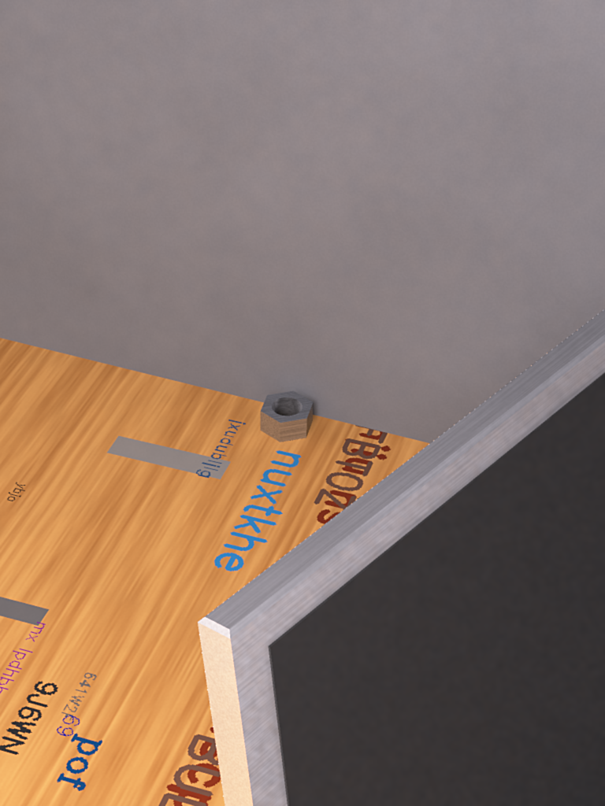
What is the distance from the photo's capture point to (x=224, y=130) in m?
0.617

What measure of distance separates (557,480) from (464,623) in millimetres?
40

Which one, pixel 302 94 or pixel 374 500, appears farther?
pixel 302 94

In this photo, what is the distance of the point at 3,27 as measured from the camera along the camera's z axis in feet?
2.054

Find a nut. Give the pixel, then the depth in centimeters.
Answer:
[286,416], 66.2 centimeters

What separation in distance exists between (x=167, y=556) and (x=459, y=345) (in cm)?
13.8

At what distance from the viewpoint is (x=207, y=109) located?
61.4 centimetres

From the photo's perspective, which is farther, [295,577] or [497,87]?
[497,87]

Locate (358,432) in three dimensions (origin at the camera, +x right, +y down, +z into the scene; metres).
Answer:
(0.023, 0.012, 0.671)

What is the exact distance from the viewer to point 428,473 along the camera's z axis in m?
0.328

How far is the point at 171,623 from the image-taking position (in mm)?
581

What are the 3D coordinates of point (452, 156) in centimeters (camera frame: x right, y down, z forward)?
(5.4, -8.8, 58.8)

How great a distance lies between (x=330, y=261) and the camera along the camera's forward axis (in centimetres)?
63.3

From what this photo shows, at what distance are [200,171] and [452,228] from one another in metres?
0.101

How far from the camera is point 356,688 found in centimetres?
32.8

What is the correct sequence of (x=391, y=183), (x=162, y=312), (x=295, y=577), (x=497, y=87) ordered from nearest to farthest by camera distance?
(x=295, y=577) < (x=497, y=87) < (x=391, y=183) < (x=162, y=312)

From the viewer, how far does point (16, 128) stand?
65.1 cm

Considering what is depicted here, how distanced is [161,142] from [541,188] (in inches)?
5.82
